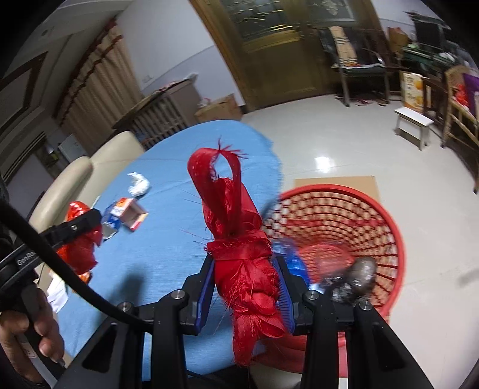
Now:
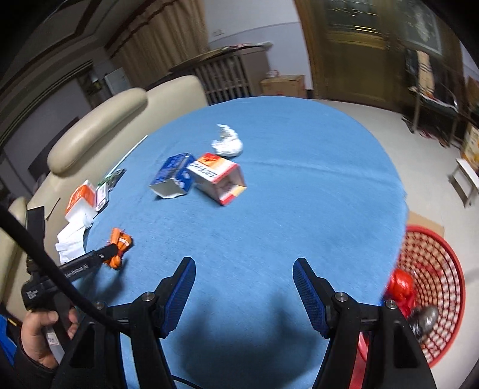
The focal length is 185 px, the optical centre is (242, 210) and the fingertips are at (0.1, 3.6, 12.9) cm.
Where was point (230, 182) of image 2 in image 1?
[137, 213]
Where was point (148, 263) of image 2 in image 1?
[100, 283]
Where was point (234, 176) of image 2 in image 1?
[136, 208]
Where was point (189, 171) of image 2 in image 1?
[112, 214]
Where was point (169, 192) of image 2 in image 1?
[108, 233]
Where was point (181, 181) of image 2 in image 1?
[112, 223]
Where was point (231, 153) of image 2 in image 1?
[141, 192]
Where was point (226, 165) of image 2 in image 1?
[128, 202]
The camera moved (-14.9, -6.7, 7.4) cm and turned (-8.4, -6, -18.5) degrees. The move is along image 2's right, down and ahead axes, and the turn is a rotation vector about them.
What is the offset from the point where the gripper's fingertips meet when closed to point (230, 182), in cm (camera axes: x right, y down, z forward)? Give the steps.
Same point in image 1: (137, 213)
Lens distortion: too large to triangulate
Depth: about 26.4 cm
Right of the camera: about -1.8 cm
Down from the camera: about -4.2 cm
From the fingertips = (right, down, depth) - fingertips = (-1.8, -4.2, 26.4) - (0.1, 3.6, 12.9) = (-1.9, -7.8, 13.5) cm
Would closing now pinch that exact spot? no
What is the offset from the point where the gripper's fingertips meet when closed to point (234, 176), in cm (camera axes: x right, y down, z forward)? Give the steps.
Same point in image 1: (136, 208)
Lens distortion: too large to triangulate
Depth: about 26.5 cm
Right of the camera: about -1.1 cm
Down from the camera: about -5.1 cm
From the fingertips = (right, down, depth) - fingertips = (-1.1, -5.1, 26.5) - (0.1, 3.6, 12.9) = (-1.2, -8.7, 13.6) cm
Would closing now pinch that exact spot? no
